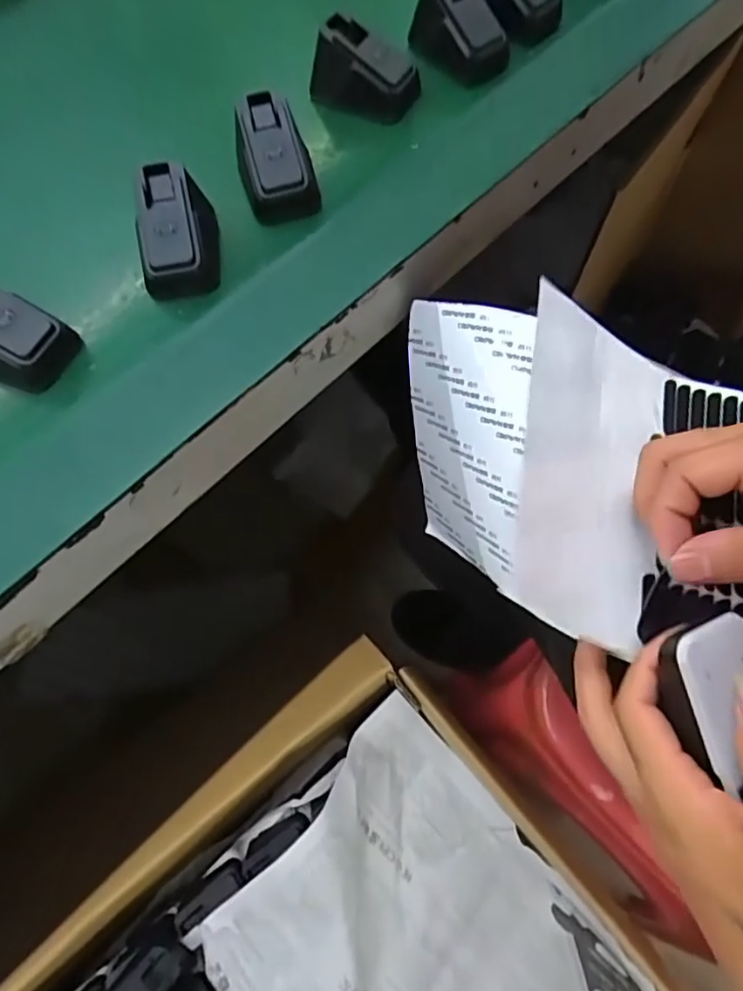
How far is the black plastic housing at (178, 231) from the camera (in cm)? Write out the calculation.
Opposite edges: (167, 162), (186, 297)
Real span: about 7.9 cm
Apparent span = sqrt((186 - 167)^2 + (297 - 162)^2) = 136 px
Focal length: about 600 px
Depth = focal length * real span / apparent span = 600 * 7.9 / 136 = 34.9 cm
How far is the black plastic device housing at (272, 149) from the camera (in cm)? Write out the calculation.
Opposite edges: (254, 93), (290, 220)
Real span: about 8.1 cm
Apparent span = sqrt((290 - 254)^2 + (220 - 93)^2) = 132 px
Depth = focal length * real span / apparent span = 600 * 8.1 / 132 = 36.8 cm
